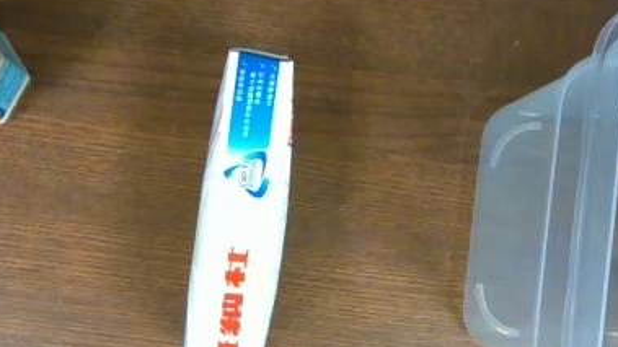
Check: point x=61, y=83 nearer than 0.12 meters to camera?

no

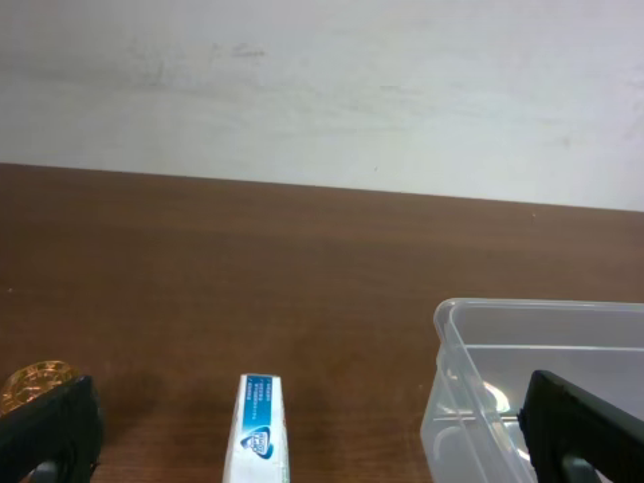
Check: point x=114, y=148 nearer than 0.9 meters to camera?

yes

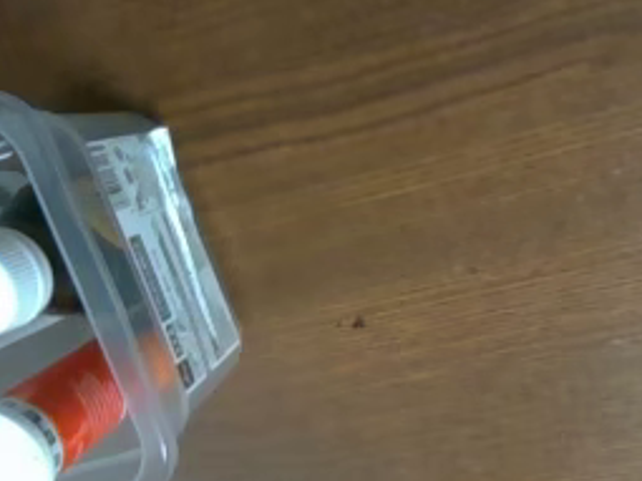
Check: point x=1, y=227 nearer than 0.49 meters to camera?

yes

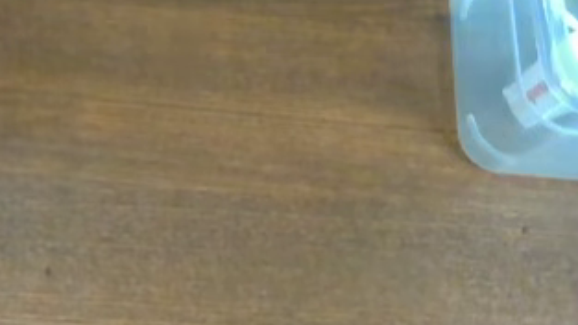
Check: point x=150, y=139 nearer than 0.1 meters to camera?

no

